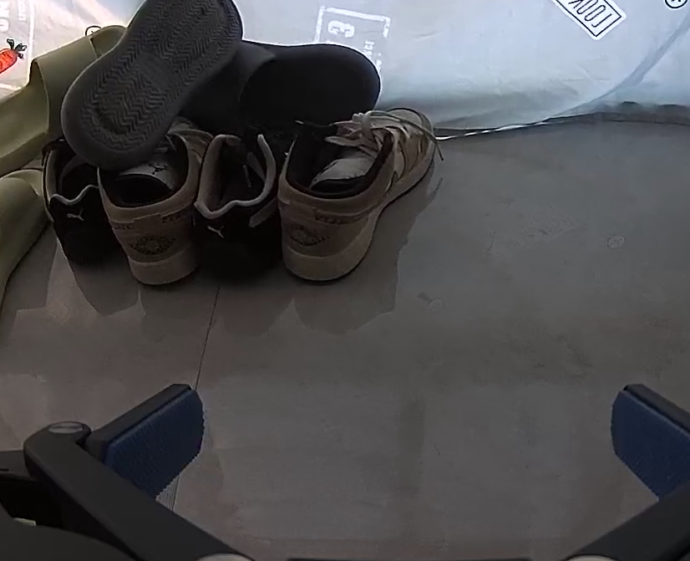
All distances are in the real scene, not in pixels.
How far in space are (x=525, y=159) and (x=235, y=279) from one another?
0.350m

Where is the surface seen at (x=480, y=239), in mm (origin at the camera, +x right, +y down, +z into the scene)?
(129, -38, 582)

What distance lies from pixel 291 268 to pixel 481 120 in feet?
1.056

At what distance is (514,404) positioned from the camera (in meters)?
0.448

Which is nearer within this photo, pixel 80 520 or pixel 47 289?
pixel 80 520

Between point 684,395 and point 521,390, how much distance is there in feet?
0.442

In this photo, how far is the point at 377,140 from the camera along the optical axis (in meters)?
0.571

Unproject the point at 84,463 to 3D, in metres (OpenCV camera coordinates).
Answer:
(-0.038, 0.027, 0.083)

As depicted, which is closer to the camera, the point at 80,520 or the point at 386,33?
the point at 80,520

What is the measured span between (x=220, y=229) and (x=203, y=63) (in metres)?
0.211

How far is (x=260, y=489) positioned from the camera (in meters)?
0.413

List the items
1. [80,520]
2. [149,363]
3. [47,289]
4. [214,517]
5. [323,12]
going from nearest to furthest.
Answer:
[80,520]
[214,517]
[149,363]
[47,289]
[323,12]

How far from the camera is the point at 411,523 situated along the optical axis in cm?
38.9

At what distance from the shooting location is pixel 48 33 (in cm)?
70.6

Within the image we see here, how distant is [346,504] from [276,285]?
0.721 ft

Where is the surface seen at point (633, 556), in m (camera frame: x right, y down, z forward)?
(0.031, 0.031, 0.059)

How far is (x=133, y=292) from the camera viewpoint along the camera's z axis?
0.559 metres

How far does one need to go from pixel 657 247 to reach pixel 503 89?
0.267 meters

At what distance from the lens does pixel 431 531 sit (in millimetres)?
383

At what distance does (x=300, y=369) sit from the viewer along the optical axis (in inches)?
19.21

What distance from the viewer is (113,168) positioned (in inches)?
21.38

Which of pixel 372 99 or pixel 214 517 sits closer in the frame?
pixel 214 517

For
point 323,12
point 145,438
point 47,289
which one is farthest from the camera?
point 323,12
